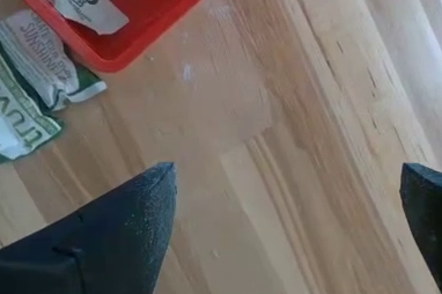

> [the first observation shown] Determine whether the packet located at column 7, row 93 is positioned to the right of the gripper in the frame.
No.
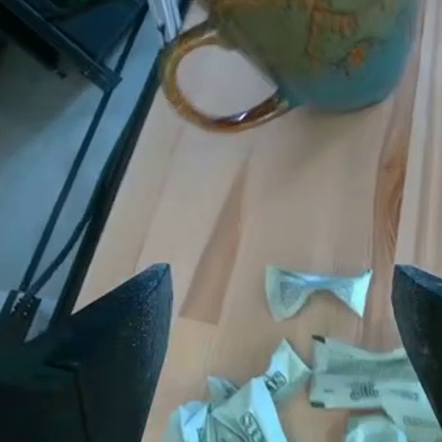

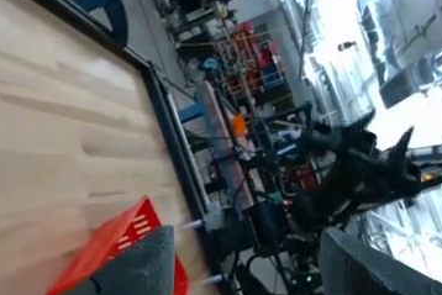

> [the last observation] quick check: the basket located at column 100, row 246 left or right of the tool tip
left
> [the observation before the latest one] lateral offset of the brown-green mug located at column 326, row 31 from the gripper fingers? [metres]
0.025 to the right
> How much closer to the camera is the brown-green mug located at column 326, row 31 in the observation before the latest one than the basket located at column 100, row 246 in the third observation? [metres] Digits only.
0.135
